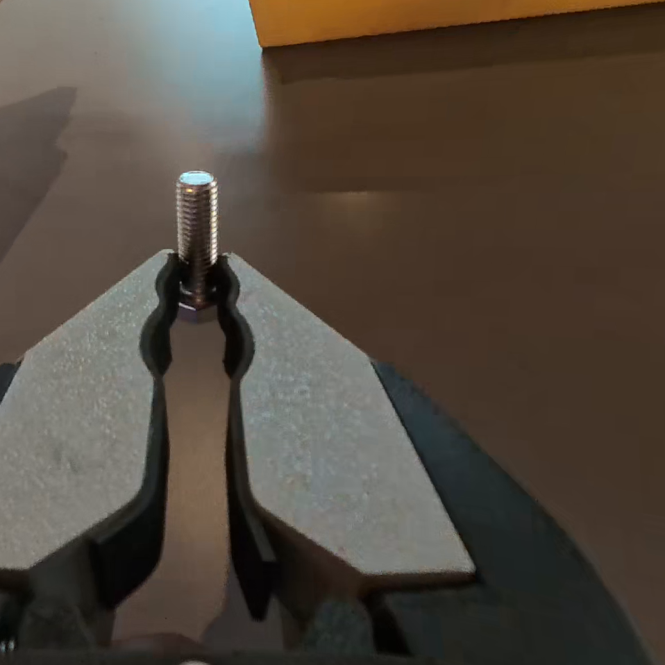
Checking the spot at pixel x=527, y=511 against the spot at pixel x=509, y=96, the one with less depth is the spot at pixel x=527, y=511.
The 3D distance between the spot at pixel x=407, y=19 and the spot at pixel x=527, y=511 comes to 31.3 cm.
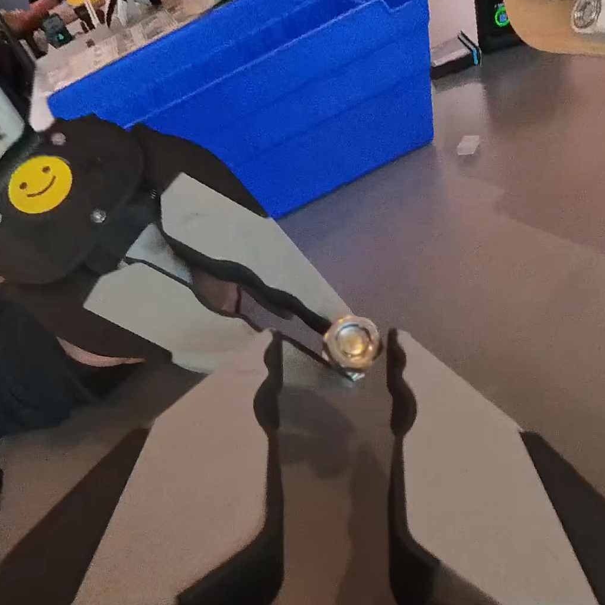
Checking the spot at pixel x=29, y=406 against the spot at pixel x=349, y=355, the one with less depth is the spot at pixel x=349, y=355.
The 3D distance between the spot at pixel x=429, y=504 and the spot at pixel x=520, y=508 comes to 1.5 cm.
